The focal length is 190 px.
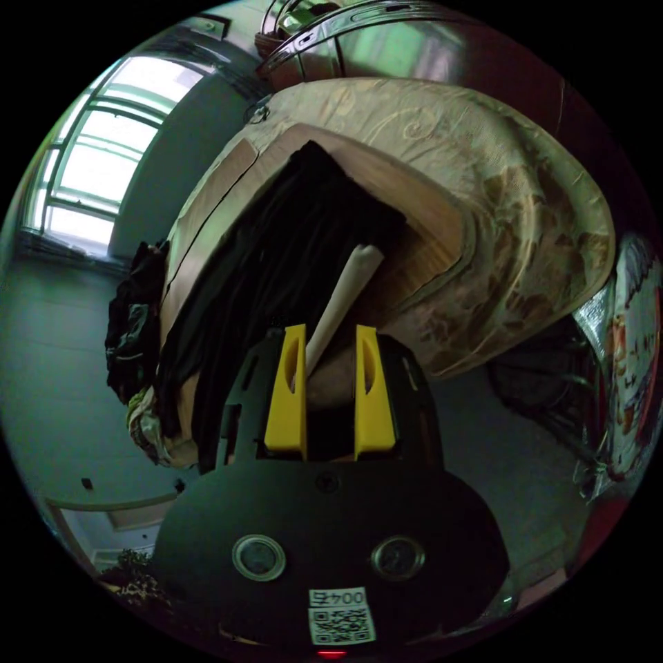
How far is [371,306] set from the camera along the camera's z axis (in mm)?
227

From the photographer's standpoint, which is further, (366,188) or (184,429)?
(184,429)

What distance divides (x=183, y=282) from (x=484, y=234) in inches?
37.56

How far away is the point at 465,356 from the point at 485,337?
42 millimetres

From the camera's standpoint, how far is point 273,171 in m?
0.417

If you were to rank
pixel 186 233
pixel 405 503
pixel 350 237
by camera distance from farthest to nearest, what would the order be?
pixel 186 233 > pixel 350 237 > pixel 405 503

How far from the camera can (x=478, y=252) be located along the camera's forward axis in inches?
6.64

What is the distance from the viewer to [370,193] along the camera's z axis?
24.4 cm

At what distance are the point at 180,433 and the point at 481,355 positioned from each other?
0.931 m

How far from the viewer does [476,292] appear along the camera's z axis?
189mm

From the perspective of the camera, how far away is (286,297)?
28.7cm

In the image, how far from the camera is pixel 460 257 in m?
0.176

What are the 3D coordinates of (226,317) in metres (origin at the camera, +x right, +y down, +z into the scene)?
(-0.231, -0.046, 0.376)

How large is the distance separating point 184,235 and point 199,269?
0.557 meters

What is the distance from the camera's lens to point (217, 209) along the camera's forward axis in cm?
58.5

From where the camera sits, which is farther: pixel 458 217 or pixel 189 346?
pixel 189 346

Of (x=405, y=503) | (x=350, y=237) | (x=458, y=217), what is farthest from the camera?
(x=350, y=237)

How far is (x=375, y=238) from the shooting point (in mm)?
211

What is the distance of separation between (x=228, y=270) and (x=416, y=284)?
42.2cm

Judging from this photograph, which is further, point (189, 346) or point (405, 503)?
point (189, 346)

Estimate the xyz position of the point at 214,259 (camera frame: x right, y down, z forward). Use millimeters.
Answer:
(-353, -233, 480)

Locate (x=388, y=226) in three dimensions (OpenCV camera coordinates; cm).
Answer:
(6.4, -13.4, 20.4)

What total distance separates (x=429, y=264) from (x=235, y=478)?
0.779 feet
